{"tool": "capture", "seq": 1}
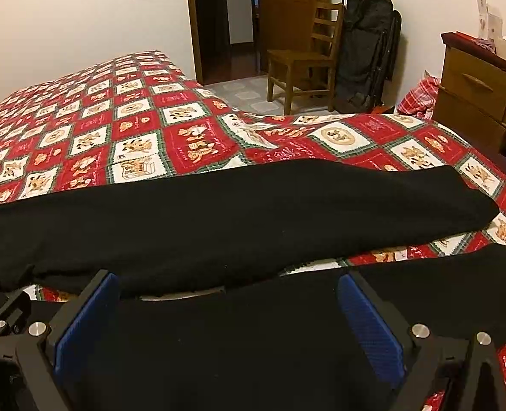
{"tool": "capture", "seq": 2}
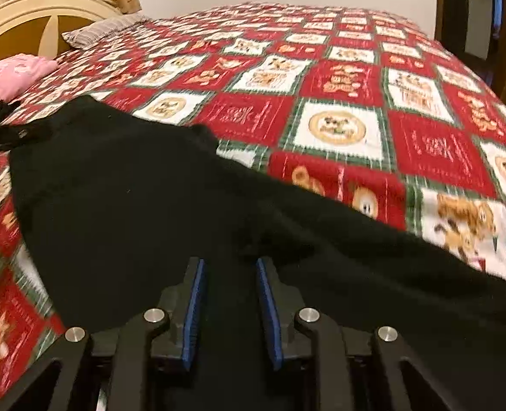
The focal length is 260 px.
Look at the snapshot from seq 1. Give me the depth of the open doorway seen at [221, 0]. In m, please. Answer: 2.95 m.
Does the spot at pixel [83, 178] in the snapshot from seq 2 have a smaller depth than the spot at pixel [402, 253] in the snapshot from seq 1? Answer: Yes.
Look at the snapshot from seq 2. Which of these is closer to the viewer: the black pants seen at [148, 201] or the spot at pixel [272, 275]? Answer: The spot at pixel [272, 275].
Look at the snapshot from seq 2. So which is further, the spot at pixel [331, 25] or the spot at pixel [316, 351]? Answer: The spot at pixel [331, 25].
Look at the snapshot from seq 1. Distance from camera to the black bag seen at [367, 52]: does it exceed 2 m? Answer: No.
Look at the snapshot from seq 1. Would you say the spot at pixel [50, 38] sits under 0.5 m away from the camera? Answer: No.
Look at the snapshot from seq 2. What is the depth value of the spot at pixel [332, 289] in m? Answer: 0.11 m.
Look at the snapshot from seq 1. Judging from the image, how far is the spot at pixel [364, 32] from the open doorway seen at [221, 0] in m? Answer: 2.72 m.
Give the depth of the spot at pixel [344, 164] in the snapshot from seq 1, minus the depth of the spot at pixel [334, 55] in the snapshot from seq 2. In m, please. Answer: -0.06 m.
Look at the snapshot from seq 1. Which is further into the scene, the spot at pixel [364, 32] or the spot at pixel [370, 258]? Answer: The spot at pixel [364, 32].
